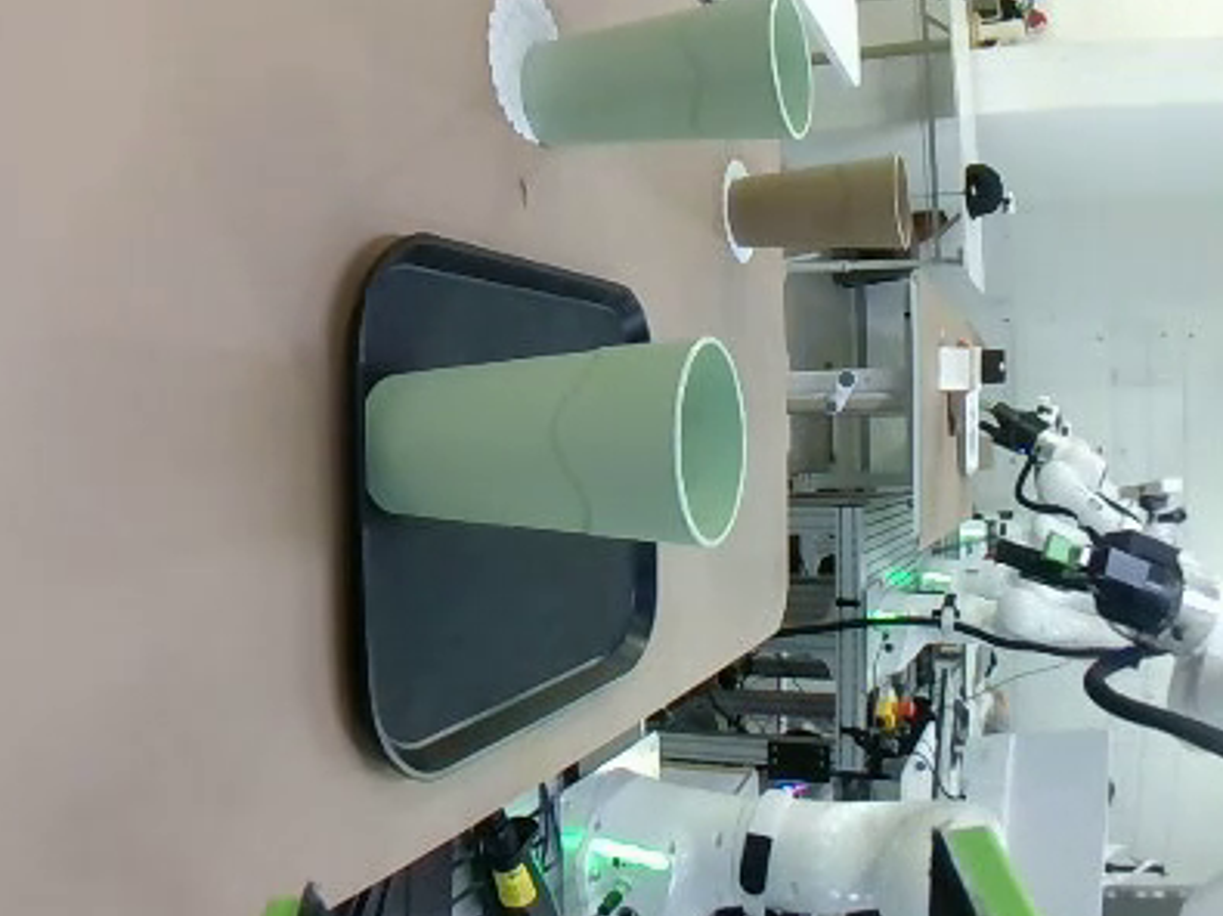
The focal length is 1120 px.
For the brown cup at pixel (843, 205), the width is 7.3 cm.
Ranking the brown cup at pixel (843, 205) and the black rectangular tray at pixel (493, 623) by depth, the farther comes out as the brown cup.
From one end to the other, the brown cup at pixel (843, 205) is roughly 16.7 cm.
